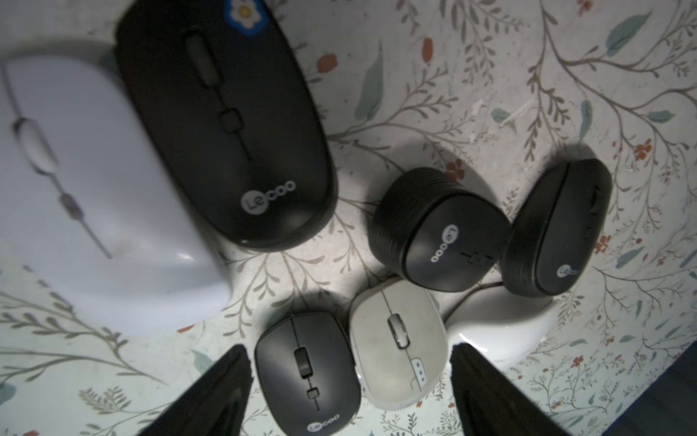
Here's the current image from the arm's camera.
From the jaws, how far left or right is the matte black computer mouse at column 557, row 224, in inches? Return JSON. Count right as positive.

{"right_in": 5.3}

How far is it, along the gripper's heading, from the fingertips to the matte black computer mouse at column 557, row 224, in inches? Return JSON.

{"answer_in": 2.9}

